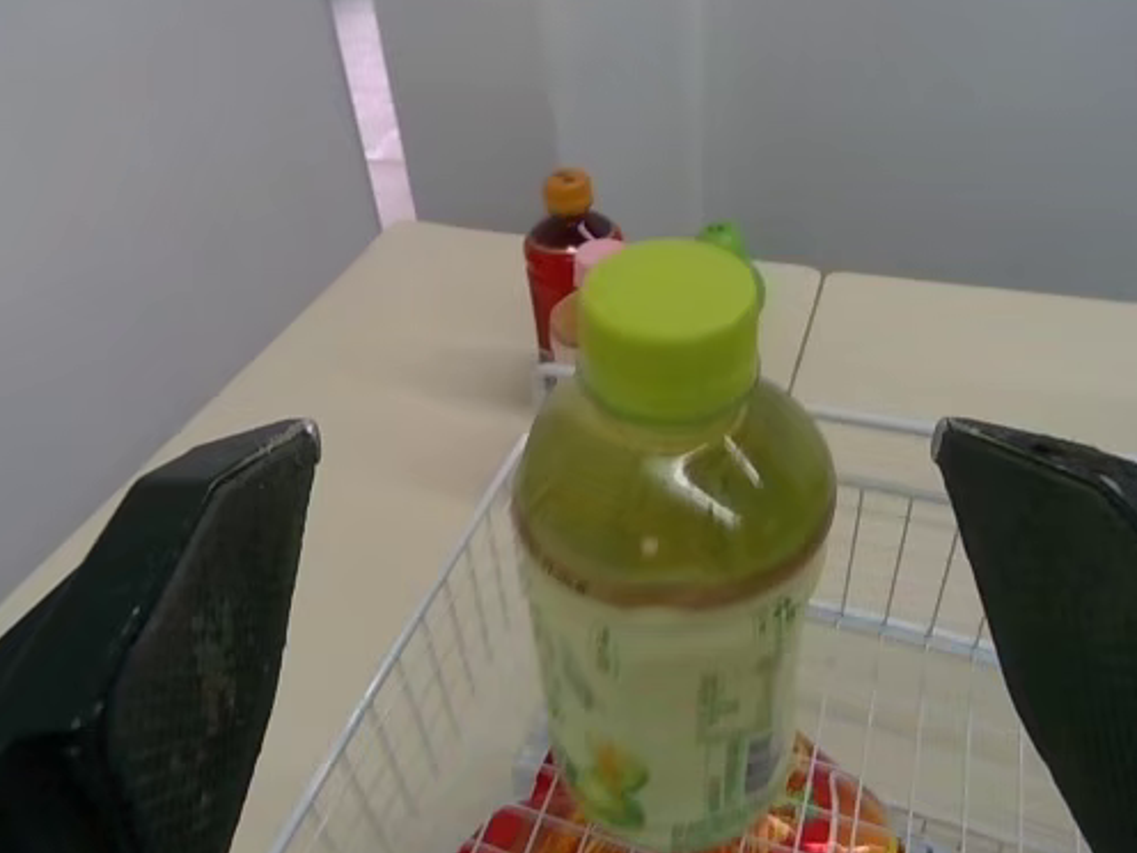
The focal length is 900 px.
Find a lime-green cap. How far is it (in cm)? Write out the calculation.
Position in the image: (668, 308)
Edges: (668, 239), (668, 420)
Size in pixels = 420 - 239 = 181 px
Real size ~ 2.9 cm
Depth = focal length * real size / size in pixels = 900 * 2.9 / 181 = 14.4 cm
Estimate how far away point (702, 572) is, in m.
0.14
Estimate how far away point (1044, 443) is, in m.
0.09
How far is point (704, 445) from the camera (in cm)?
14.0
